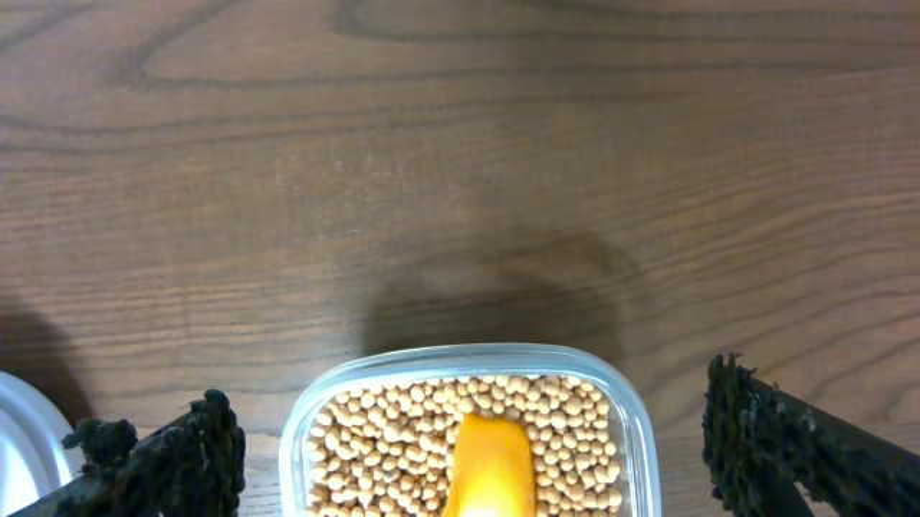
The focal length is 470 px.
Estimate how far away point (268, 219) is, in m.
0.273
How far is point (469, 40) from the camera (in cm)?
26.2
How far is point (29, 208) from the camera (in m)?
0.281
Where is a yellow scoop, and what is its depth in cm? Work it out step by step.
Pixel: (493, 466)
Edge pixels: (454, 466), (532, 466)
Size in the image = 532 - 454 = 78 px
Physical size: about 3.4 cm
Distance from the camera = focal length * physical size / size in the image = 470 * 3.4 / 78 = 20.5 cm
